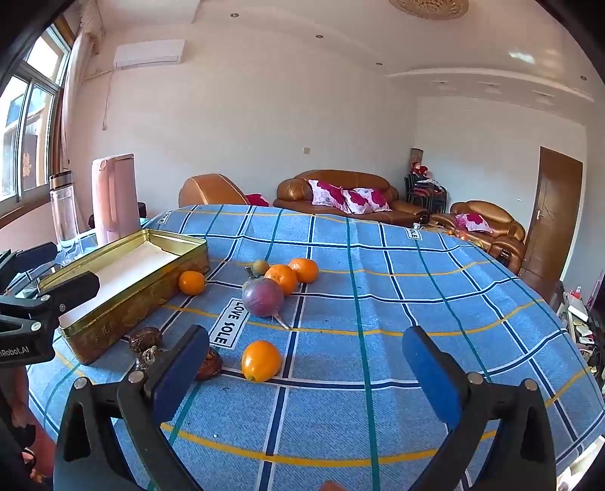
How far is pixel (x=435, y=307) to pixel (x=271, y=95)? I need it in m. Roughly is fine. 2.90 m.
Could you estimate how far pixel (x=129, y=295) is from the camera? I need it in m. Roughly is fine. 0.21 m.
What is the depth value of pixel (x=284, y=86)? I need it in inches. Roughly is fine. 90 in.
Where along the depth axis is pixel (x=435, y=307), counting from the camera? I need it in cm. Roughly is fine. 31 cm.
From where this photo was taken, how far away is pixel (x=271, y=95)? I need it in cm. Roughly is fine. 226 cm.
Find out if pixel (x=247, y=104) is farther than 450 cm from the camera No.
